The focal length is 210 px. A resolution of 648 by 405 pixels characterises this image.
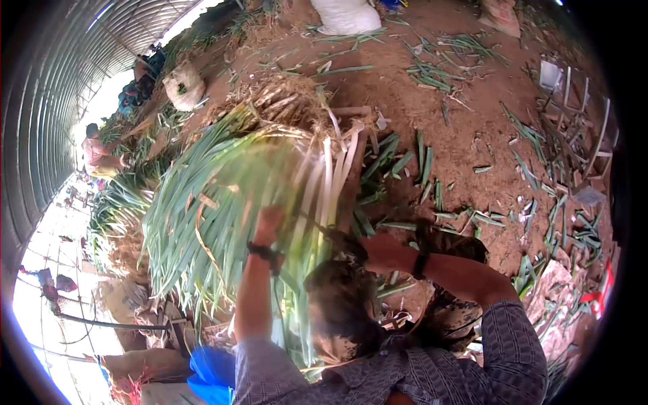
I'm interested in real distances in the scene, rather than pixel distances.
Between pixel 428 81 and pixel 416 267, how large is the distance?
119.1 cm

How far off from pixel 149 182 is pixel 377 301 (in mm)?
1977

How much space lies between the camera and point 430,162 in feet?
2.84

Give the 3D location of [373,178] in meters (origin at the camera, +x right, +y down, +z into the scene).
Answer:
(0.299, -0.075, 0.951)

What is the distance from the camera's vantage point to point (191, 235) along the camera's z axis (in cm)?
56.2

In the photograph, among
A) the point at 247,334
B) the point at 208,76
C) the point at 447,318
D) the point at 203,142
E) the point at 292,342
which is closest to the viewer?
the point at 247,334

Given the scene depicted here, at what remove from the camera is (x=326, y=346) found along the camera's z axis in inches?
15.71

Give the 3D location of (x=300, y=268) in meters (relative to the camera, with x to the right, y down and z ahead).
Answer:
(-0.030, 0.217, 0.587)

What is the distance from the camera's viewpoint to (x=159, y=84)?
9.127ft

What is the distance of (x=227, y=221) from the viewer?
61.4 cm

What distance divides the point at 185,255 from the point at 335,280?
46.4 centimetres

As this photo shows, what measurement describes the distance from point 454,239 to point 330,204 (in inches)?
14.73

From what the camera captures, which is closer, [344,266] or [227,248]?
[344,266]

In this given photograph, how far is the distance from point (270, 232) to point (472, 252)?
0.49 meters

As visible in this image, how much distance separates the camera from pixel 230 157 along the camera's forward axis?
2.123 ft

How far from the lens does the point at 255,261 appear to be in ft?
1.41

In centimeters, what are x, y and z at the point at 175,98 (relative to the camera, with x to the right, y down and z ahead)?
(-155.2, -110.7, 182.7)

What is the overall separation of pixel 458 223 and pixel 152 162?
8.498 ft

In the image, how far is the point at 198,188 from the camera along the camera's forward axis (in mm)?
625

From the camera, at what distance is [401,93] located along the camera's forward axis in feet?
3.44

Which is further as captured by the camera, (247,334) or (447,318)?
(447,318)

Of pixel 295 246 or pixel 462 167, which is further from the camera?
pixel 462 167

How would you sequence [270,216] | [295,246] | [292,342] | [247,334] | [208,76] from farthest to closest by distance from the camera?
[208,76], [292,342], [295,246], [270,216], [247,334]
